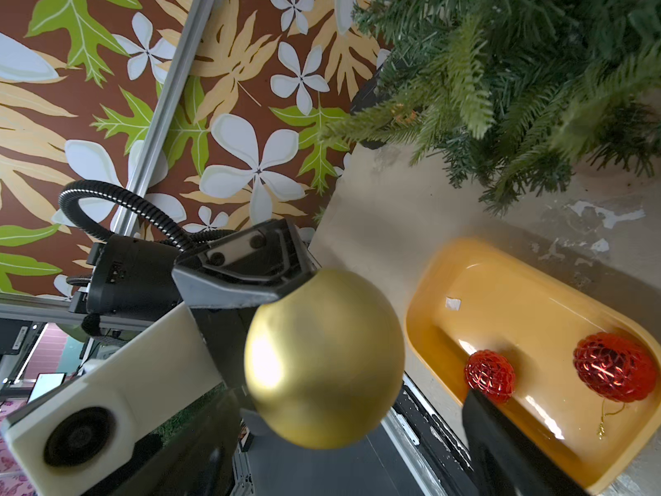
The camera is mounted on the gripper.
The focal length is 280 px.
distance camera the surface at column 453, row 292
408 millimeters
Find the distance between the surface at column 601, row 399 and the camera.
258 millimeters
In this picture, how far from the camera is the surface at column 132, row 369?
135 millimeters
the surface at column 99, row 43 further than 200 millimeters from cam
(yes/no)
Yes
Need depth of the surface at column 524, row 113 from the camera.
206 millimeters
From the camera, how far is the surface at column 288, row 214?
793 millimeters
